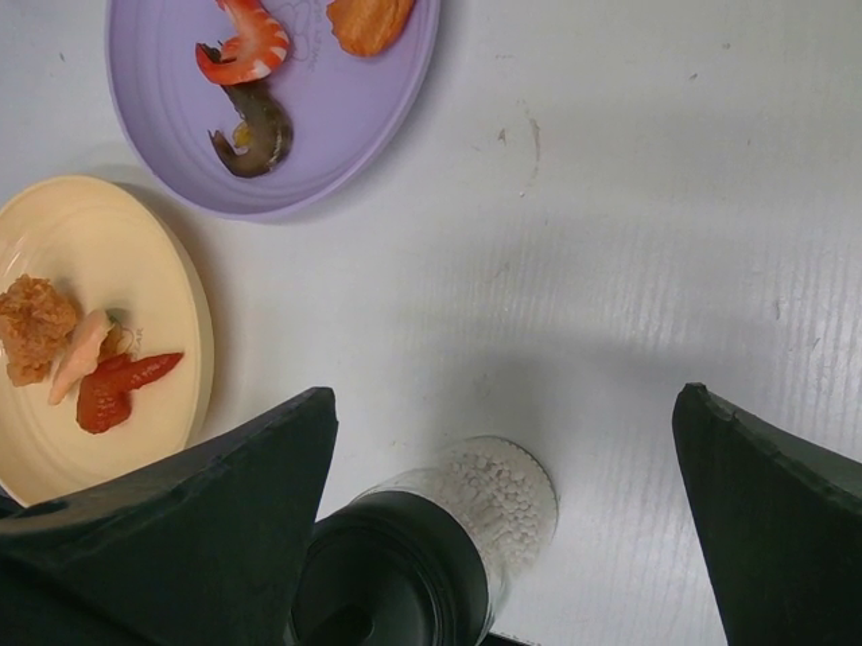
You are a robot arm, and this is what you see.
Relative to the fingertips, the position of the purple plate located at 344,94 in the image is higher.
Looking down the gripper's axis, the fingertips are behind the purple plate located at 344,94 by 193 mm.
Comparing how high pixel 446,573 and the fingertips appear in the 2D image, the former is lower.
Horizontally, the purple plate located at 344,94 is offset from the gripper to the left.
